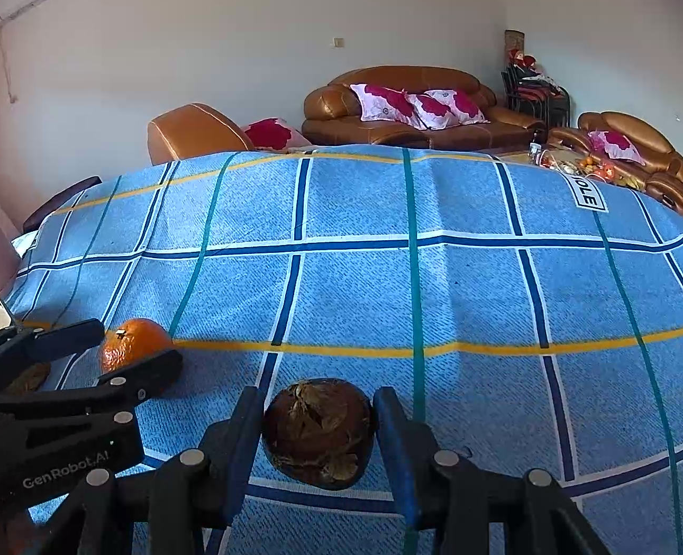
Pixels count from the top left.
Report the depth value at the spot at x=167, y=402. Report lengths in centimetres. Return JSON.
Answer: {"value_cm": 15.0}
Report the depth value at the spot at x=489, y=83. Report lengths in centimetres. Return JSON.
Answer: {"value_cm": 301.0}
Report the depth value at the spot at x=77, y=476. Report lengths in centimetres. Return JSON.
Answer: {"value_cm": 6.3}
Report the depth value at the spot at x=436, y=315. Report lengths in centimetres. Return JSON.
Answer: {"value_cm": 17.9}
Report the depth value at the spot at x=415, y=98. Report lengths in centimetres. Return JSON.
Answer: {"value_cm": 214.8}
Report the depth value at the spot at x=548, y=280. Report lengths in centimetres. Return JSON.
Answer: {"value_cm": 17.8}
